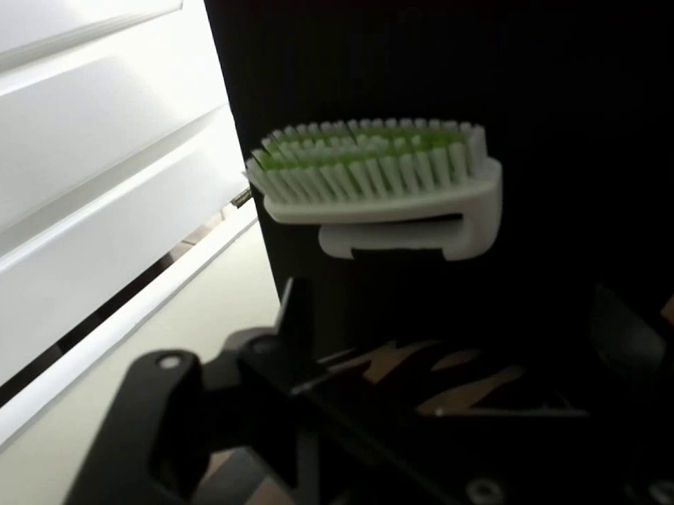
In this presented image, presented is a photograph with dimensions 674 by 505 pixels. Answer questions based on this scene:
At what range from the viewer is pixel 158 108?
78.0 cm

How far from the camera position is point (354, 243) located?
0.24 m

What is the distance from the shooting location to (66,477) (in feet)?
1.67

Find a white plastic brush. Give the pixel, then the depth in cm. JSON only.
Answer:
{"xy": [382, 189], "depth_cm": 19.7}

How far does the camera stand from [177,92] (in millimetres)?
806

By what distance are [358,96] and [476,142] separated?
0.187 feet

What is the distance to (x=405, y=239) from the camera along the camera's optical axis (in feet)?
0.73

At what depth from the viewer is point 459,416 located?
9.8cm

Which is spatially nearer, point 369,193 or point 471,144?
point 471,144

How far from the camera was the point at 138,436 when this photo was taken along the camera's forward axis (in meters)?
0.09

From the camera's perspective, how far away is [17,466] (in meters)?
0.53

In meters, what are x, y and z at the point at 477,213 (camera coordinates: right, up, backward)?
(0.053, 0.015, -0.195)

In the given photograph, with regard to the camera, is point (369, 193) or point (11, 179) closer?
point (369, 193)

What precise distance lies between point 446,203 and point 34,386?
599mm

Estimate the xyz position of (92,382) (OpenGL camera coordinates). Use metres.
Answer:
(-0.281, -0.150, -0.604)

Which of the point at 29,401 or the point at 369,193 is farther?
the point at 29,401

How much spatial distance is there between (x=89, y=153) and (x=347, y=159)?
2.001 feet

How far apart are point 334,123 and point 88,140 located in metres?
0.59
